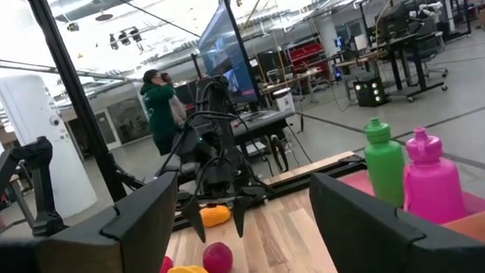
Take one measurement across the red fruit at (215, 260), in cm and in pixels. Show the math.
Physical size ~ 6.2 cm
Edges: (203, 260), (232, 260)
Size in pixels = 232 - 203 = 29 px
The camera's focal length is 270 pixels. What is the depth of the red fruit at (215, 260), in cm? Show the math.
Depth = focal length * physical size / size in pixels = 270 * 6.2 / 29 = 57.7 cm
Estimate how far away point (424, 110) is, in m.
3.761
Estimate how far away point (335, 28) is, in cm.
532.5
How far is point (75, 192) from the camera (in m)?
4.170
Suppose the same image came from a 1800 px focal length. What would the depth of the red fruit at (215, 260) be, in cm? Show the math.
Depth = focal length * physical size / size in pixels = 1800 * 6.2 / 29 = 384.8 cm
